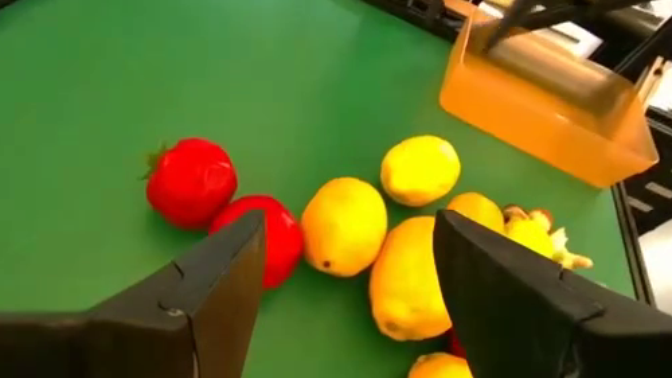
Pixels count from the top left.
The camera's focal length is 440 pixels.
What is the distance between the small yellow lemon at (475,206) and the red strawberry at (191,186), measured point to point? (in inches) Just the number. 9.6
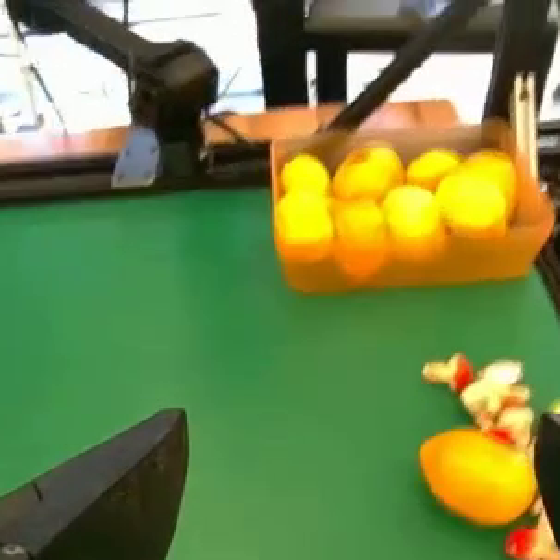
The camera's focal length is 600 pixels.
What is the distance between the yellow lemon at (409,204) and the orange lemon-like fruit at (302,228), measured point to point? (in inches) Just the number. 4.1
